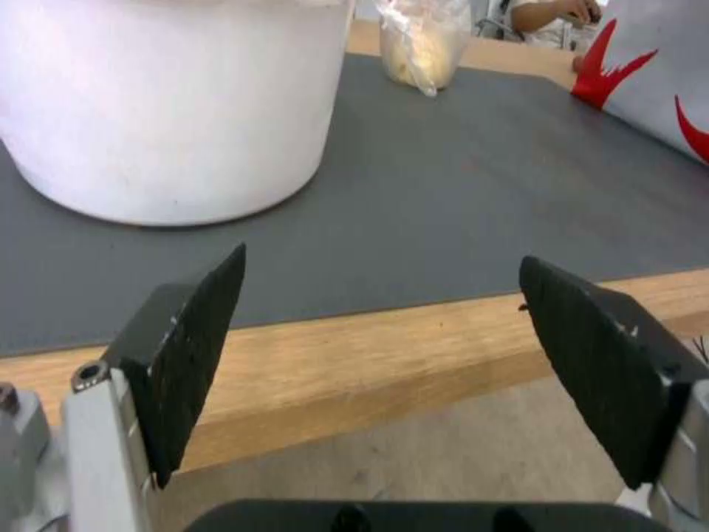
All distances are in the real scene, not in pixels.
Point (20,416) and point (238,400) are 7cm apart.
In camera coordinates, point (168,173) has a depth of 17cm.
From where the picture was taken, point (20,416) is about 7cm away.
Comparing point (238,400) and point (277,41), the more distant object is point (277,41).
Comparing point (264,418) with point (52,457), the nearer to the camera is point (52,457).
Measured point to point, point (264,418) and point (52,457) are 7cm apart.
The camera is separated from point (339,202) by 23cm.
